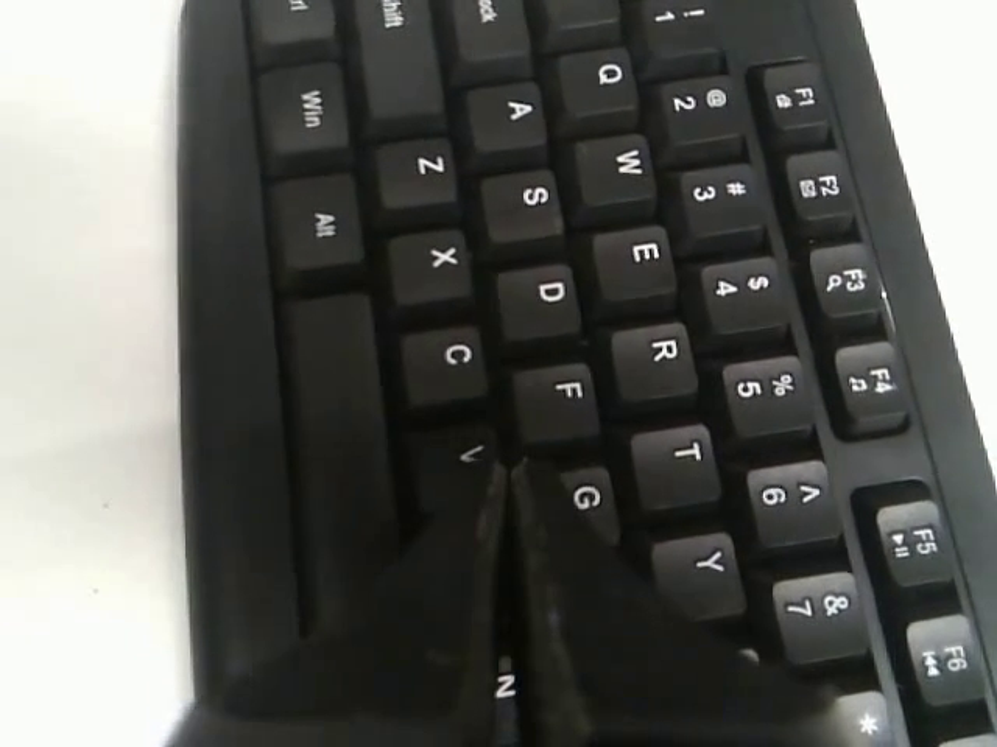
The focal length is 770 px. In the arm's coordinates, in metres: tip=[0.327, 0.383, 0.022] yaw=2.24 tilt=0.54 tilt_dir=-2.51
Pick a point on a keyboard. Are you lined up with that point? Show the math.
Keyboard: pixel (603, 240)
Spot straight below the gripper: (502, 549)
Gap right in the picture ~ 0.019 m
Gap up in the picture ~ 0.058 m
Picture right, in the arm's axes = (cos(yaw), sin(yaw)) = (cos(2.24), sin(2.24)) = (-0.620, 0.784)
Picture up, in the arm's axes = (-sin(yaw), cos(yaw)) = (-0.784, -0.620)
Move = gap right * picture right + gap up * picture up = 0.019 * (-0.620, 0.784) + 0.058 * (-0.784, -0.620) = (-0.057, -0.021) m
New position = tip + move = (0.327, 0.383) + (-0.057, -0.021) = (0.270, 0.362) m
Distance to move = sqrt((-0.057)**2 + (-0.021)**2) = 0.061 m
Lined up (within 0.02 m)? 0.061 >= 0.02, so no
